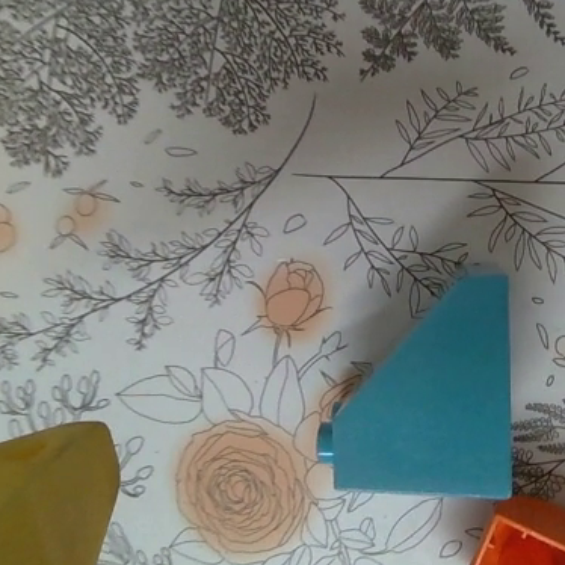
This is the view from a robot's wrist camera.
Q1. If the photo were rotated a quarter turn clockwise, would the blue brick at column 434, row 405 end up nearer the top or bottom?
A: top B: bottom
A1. B

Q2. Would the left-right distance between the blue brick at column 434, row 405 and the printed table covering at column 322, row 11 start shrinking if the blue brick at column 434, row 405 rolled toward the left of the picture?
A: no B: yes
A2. B

